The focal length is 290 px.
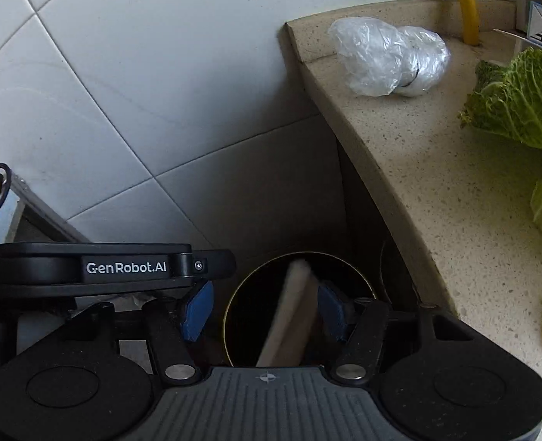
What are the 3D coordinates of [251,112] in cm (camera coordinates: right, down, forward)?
(-1.9, -10.5, 26.8)

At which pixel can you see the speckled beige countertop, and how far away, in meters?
(442,198), 0.124 meters

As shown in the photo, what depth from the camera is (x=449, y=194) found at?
0.12 m

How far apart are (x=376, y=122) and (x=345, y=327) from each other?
13.2cm

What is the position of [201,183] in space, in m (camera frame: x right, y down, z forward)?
(-0.080, -0.042, 0.323)

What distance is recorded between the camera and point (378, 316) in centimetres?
8.0

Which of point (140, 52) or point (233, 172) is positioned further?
point (233, 172)

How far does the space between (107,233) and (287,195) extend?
246 mm

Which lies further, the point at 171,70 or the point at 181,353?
the point at 171,70

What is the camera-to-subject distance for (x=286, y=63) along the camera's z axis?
23.4cm

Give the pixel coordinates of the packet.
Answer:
(291,314)

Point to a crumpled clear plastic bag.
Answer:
(388, 56)

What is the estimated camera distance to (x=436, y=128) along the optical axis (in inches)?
5.83

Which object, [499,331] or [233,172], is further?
[233,172]

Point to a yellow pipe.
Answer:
(465, 4)

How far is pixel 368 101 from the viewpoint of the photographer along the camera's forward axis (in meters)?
0.18

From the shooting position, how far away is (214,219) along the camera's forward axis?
1.223 feet

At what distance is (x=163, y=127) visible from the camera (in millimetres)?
257

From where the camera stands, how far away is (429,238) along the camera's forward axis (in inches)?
4.57

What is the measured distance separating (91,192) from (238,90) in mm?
205

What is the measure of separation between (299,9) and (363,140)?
0.14m
